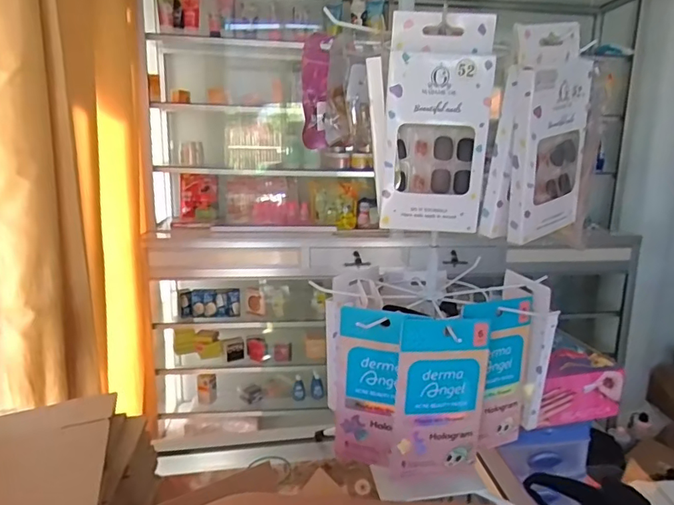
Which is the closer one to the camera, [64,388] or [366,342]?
[366,342]

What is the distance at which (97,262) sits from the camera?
4.501 feet

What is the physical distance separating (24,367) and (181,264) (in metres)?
0.796

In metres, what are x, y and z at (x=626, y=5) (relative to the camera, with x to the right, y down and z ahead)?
(1.190, -1.014, 2.013)

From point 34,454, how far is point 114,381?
1.124 metres

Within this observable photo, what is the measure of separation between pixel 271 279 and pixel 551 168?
5.129ft

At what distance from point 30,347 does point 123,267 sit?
16.85 inches

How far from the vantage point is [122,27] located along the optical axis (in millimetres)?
1436

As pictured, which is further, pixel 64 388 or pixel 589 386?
pixel 64 388

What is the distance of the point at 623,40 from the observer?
207.4 cm

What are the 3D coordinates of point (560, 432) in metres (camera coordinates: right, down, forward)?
(0.290, 0.233, 0.642)

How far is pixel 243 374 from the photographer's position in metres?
1.965

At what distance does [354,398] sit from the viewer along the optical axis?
438 millimetres

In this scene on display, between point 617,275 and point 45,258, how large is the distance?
190.5 centimetres

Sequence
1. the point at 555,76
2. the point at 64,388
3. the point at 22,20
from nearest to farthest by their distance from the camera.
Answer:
1. the point at 555,76
2. the point at 22,20
3. the point at 64,388

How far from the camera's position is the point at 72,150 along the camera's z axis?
1112mm

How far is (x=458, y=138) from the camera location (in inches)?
13.43

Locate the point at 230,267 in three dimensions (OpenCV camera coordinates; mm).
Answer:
(-393, 54, 1877)

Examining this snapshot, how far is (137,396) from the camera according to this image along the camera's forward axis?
158.9 centimetres

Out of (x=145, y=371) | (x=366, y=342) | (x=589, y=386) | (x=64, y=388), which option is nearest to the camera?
(x=366, y=342)

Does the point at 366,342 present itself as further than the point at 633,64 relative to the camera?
No

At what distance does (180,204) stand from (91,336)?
975 mm

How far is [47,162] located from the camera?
3.426ft
